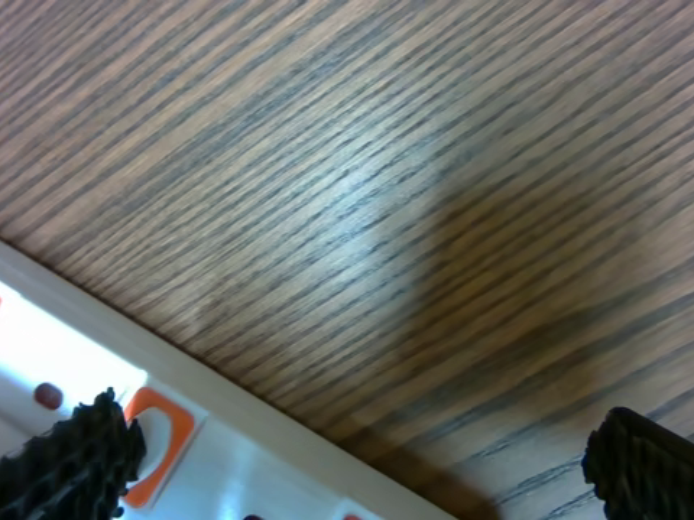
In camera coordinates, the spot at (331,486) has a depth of 10.3 centimeters.
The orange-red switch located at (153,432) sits 10.5 centimeters from the camera.
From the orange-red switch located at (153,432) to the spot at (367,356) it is 5.1 centimeters.
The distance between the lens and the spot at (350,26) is 11.3 centimeters.
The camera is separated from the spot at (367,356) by 11.8 centimeters.
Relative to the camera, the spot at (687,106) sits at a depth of 10.0 centimeters.
